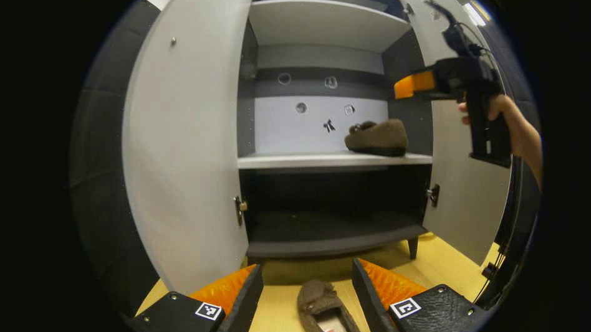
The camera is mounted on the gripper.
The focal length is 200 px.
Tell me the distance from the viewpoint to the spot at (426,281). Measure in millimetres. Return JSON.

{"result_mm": 363}

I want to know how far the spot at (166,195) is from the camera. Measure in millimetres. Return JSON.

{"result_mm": 155}

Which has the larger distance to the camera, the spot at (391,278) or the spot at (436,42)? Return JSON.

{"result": "spot at (436,42)"}

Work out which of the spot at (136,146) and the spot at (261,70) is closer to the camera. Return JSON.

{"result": "spot at (136,146)"}

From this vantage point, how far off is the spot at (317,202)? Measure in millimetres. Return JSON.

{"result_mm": 668}

